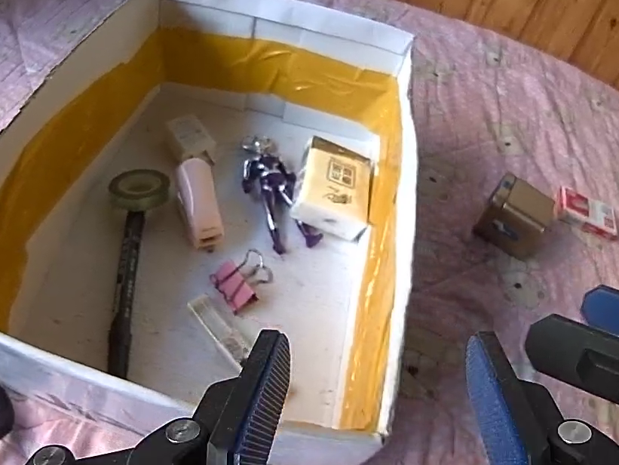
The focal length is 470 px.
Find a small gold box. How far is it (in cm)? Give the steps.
Position in the image: (516, 216)
Endpoints: (499, 248), (533, 187)
Apparent span = √((533 − 499)² + (248 − 187)²) = 70 px
Real span ≈ 6.0 cm
Distance from the camera = focal length × real span ÷ apparent span = 470 × 6.0 ÷ 70 = 40.3 cm
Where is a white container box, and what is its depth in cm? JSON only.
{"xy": [17, 267], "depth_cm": 22.7}
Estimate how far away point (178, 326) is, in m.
0.28
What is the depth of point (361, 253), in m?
0.35
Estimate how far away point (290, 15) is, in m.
0.34
